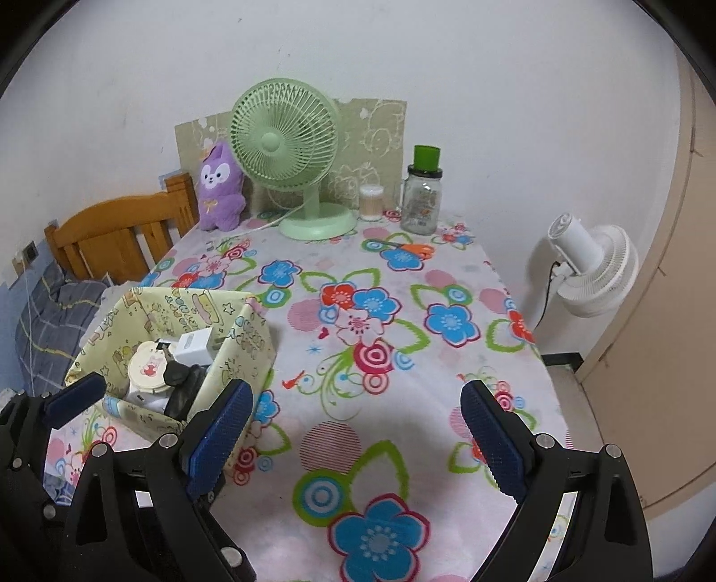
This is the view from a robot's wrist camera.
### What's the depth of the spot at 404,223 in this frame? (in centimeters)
Estimated at 56cm.

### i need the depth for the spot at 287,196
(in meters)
0.65m or so.

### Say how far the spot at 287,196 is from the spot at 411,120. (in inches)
Around 14in.

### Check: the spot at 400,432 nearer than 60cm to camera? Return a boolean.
true

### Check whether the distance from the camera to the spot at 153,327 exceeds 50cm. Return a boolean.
false

